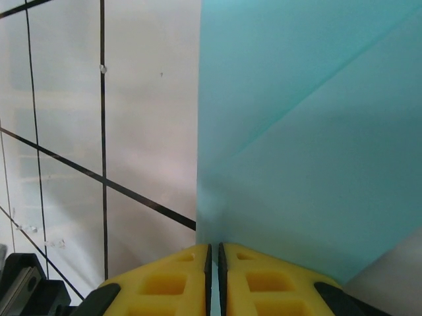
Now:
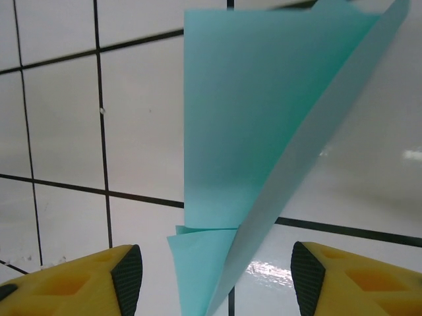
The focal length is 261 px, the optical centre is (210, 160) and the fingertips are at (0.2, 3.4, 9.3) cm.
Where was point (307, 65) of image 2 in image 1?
out of view
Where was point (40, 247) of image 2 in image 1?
[44, 228]
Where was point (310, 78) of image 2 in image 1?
out of view
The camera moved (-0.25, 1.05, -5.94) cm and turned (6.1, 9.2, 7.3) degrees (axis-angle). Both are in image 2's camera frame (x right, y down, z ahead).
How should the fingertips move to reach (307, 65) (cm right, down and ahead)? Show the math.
In image 1: out of view, so can't triangulate
Estimated depth ≈ 11.6 cm
Right of the camera = (x − centre x) × depth / focal length = (307 − 210) × 11.6 / 261 = 4.3 cm
Down from the camera = (y − centre y) × depth / focal length = (65 − 160) × 11.6 / 261 = -4.2 cm
From the fingertips = (right, down, depth) − fingertips = (4.3, -4.2, 11.6) − (0.2, 3.4, 9.3) = (4.1, -7.6, 2.3) cm
Between the fingers? no
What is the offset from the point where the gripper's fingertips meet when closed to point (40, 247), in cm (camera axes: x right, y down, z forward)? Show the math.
In image 1: (44, 228)
Lens distortion: small
Without the rotation = (44, 228) rotated by (-6.1, -9.2, -7.3) degrees = (-17, 297)
Parallax in x = -17 − 40 = -57 px
Pixels from centre = -17 − 210 = -227 px
Depth = (focal length × move right − pixels from centre × move ahead) / parallax = (261 × (-0.25) − (-227) × (-5.94)) / (-57) = (-65.25 − 1348.38) / (-57) = -1413.63 / (-57) = 24.8 cm
Right of the camera ≈ -16.3 cm
Down from the camera ≈ 8.4 cm
From the fingertips = (right, down, depth) − fingertips = (-16.3, 8.4, 24.8) − (0.2, 3.4, 9.3) = (-16.5, 5.0, 15.5) cm
Between the fingers? no
